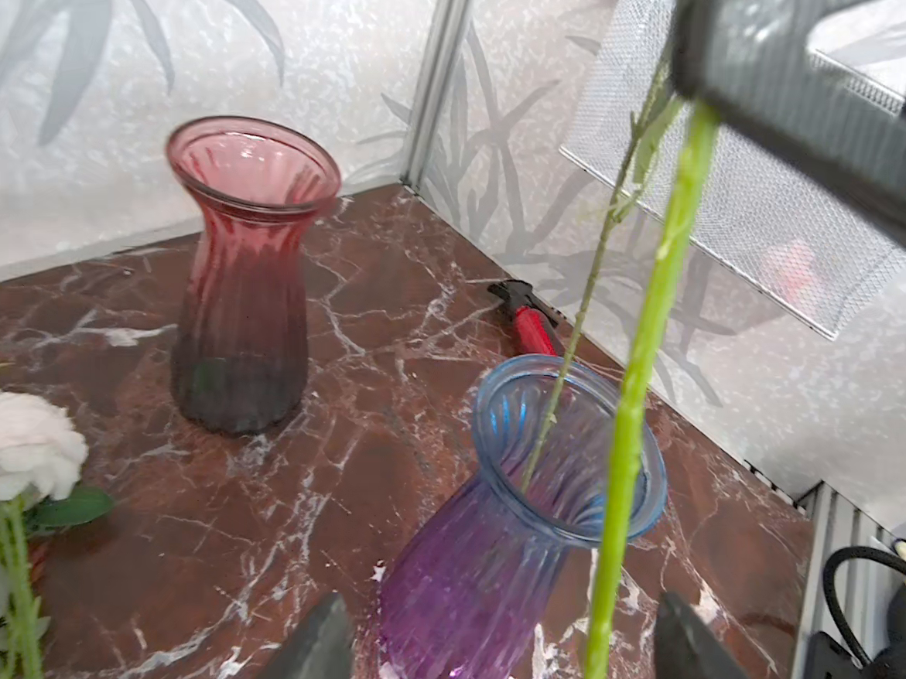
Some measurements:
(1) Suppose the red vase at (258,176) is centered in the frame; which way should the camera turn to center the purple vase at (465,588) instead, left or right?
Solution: right
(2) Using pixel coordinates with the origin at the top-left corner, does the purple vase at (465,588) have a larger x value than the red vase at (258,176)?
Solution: yes
